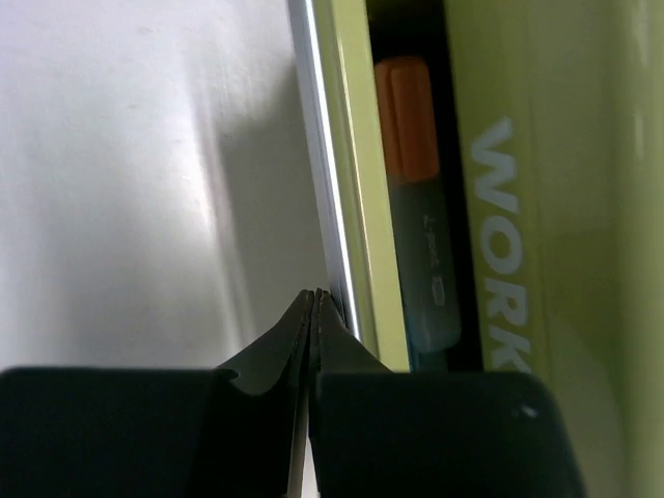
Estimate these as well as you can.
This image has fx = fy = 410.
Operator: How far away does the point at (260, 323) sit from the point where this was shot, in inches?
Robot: Approximately 10.3in.
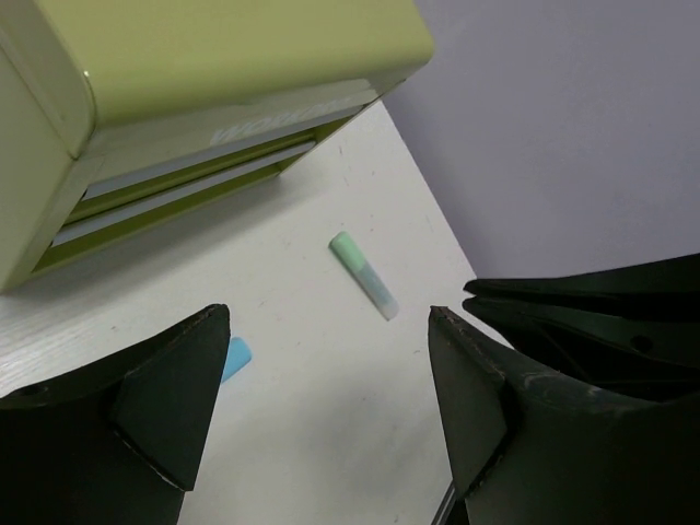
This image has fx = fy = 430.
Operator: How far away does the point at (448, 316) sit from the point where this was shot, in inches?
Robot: Approximately 5.0in.
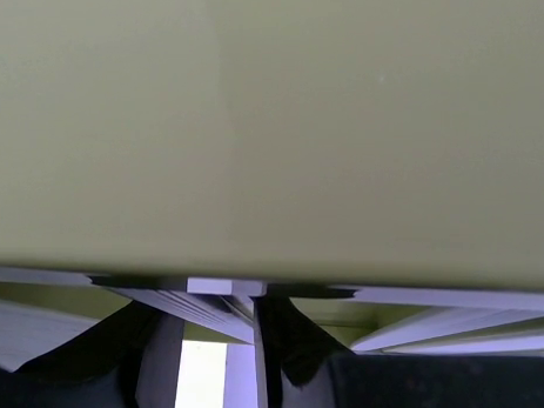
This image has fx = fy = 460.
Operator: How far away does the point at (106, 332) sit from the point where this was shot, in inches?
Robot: Approximately 3.4in.
